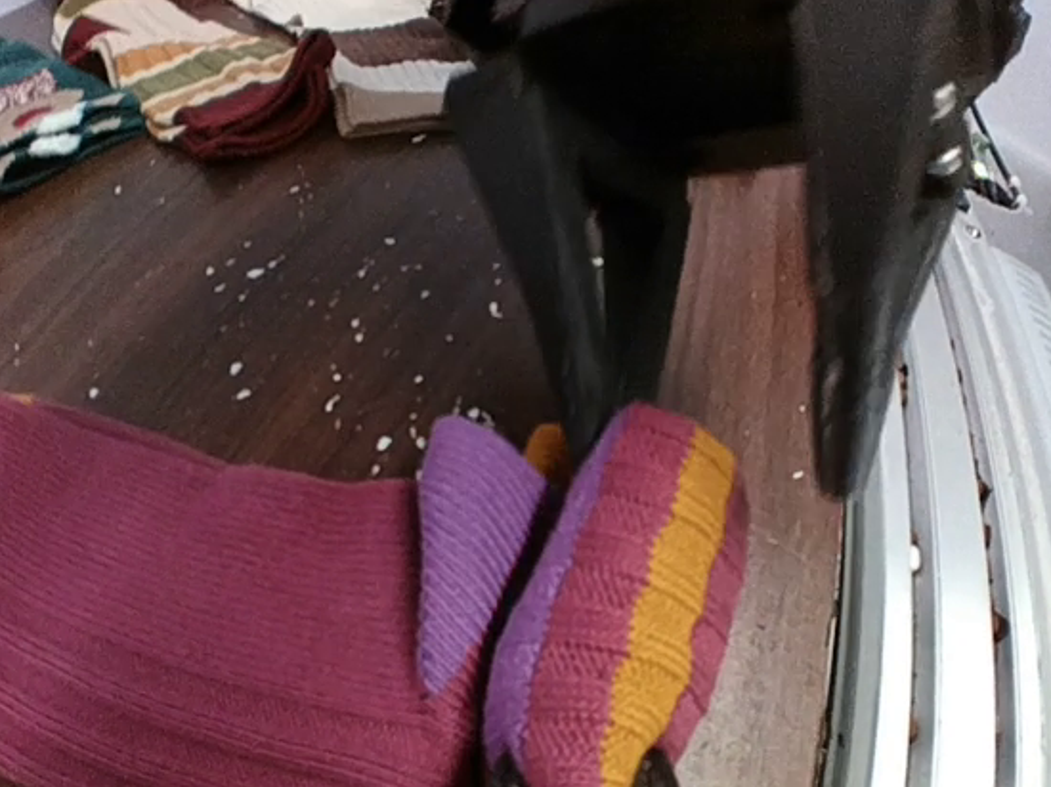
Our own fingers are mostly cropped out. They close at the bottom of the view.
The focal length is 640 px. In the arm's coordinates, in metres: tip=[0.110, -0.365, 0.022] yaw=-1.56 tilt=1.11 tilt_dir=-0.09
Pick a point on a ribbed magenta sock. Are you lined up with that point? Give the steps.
Ribbed magenta sock: at (190, 656)
Spot straight below the gripper: (580, 777)
Offset right in the picture ~ -0.070 m
Offset up in the picture ~ 0.013 m
Picture right, in the arm's axes = (cos(yaw), sin(yaw)) = (cos(-1.56), sin(-1.56)) = (0.011, -1.000)
Picture up, in the arm's axes = (-sin(yaw), cos(yaw)) = (1.000, 0.011)
Move = offset right * picture right + offset up * picture up = -0.070 * (0.011, -1.000) + 0.013 * (1.000, 0.011) = (0.012, 0.070) m
New position = tip + move = (0.110, -0.365) + (0.012, 0.070) = (0.122, -0.295) m
Distance to move = sqrt(0.012**2 + 0.070**2) = 0.071 m
Lined up (within 0.02 m)? 0.071 >= 0.02, so no
